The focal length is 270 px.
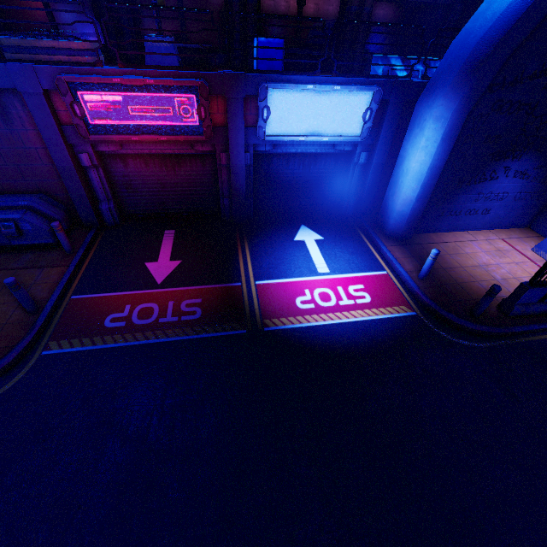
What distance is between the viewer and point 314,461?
16.2 ft

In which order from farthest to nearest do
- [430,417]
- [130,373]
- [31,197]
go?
1. [31,197]
2. [130,373]
3. [430,417]

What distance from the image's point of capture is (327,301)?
7930 mm

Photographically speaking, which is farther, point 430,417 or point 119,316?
point 119,316

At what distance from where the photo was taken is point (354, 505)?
4496 millimetres

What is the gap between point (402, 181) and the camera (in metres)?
9.20

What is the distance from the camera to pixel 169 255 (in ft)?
30.0

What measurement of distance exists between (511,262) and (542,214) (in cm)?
342

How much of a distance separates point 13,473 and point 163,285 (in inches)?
187

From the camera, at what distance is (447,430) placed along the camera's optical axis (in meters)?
5.44

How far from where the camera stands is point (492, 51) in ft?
21.8

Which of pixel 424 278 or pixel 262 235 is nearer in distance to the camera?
pixel 424 278

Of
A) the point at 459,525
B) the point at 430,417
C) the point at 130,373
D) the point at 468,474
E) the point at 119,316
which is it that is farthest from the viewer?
the point at 119,316

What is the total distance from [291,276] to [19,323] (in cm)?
709

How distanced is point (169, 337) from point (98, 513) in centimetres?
330

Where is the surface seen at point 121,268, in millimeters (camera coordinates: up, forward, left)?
(147, 8539, 4737)

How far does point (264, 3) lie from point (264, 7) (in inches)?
4.1

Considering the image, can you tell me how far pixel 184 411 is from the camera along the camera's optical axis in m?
5.46

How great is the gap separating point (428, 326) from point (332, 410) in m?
3.74

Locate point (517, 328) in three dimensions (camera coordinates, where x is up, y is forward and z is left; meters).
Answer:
(-1.46, 7.25, -6.47)

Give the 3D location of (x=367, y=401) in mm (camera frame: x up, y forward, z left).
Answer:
(-2710, 5801, -1985)

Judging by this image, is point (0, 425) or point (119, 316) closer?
point (0, 425)

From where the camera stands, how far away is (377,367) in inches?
253
